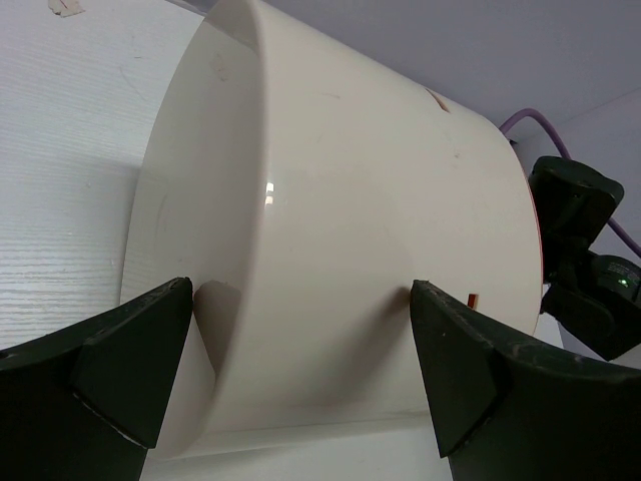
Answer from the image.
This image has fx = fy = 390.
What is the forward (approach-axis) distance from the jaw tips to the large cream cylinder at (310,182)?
0.014 metres.

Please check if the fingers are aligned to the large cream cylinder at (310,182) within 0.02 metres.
No.

